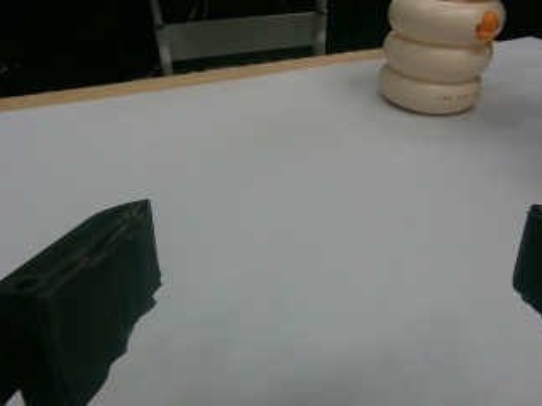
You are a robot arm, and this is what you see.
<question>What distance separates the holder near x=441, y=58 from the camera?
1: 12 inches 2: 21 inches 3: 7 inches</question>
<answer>1</answer>
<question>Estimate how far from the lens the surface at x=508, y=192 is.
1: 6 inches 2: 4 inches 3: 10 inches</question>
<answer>3</answer>
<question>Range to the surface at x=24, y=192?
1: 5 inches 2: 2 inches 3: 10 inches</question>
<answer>3</answer>
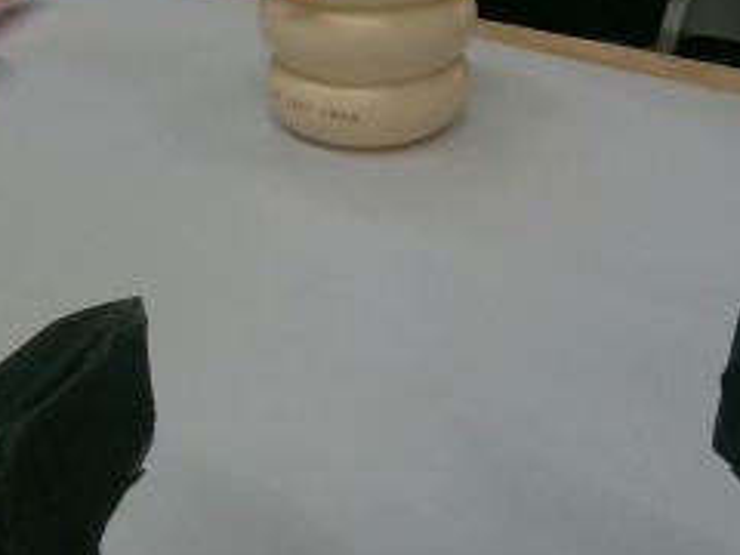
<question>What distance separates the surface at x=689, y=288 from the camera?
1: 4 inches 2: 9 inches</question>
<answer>2</answer>
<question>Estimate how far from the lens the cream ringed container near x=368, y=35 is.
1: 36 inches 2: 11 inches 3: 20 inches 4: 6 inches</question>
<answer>2</answer>
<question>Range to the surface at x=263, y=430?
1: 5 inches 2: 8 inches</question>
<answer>2</answer>
